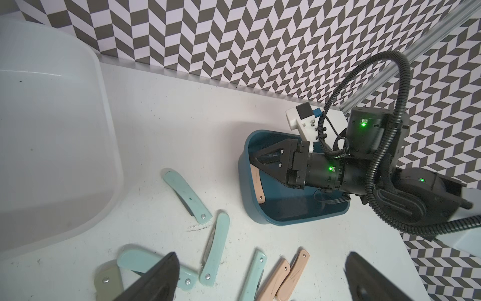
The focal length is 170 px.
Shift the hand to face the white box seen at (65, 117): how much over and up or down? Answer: Left: 259 millimetres and up: 35 millimetres.
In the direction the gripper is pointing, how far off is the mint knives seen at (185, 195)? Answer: Roughly 149 millimetres.
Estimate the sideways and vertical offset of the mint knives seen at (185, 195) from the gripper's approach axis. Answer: Left: 108 millimetres and down: 76 millimetres.
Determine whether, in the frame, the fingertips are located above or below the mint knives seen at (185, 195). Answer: Below.
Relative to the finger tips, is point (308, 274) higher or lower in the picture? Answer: Lower.
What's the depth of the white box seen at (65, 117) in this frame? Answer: Roughly 229 millimetres.
